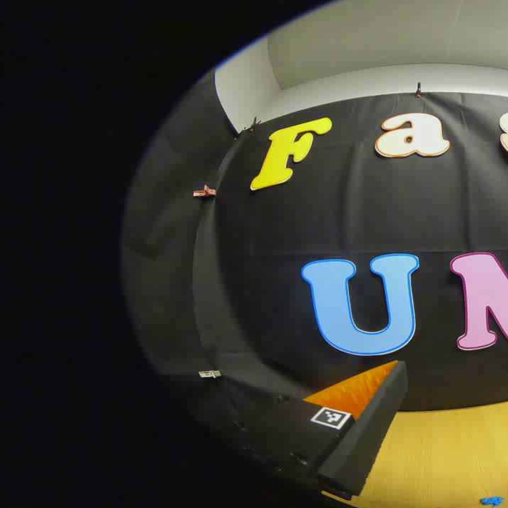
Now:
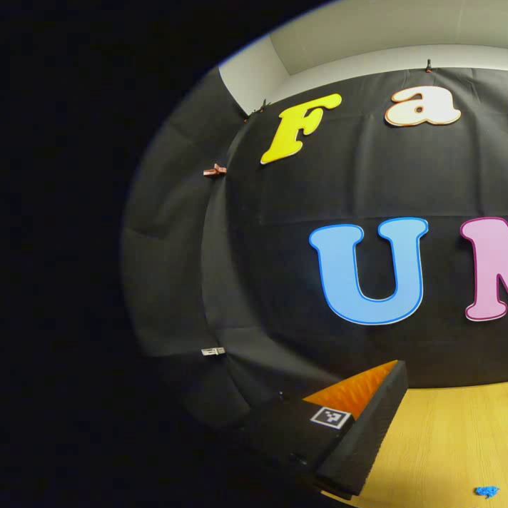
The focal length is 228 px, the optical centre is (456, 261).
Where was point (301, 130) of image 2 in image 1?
[291, 156]
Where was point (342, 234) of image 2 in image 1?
[334, 269]
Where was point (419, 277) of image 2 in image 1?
[411, 310]
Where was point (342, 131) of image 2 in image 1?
[332, 160]
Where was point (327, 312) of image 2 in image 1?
[321, 343]
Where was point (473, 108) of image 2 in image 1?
[462, 138]
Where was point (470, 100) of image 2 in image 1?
[459, 128]
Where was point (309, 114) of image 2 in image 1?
[299, 139]
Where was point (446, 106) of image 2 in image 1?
[436, 136]
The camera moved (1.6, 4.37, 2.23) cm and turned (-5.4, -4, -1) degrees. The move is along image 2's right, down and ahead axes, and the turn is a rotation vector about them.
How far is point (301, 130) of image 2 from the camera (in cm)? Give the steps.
In image 1: (291, 156)
Lens distortion: too large to triangulate
Depth by eye ≈ 53.7 cm
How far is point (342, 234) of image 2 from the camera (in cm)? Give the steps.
In image 1: (334, 269)
Lens distortion: too large to triangulate
Depth by eye ≈ 55.2 cm
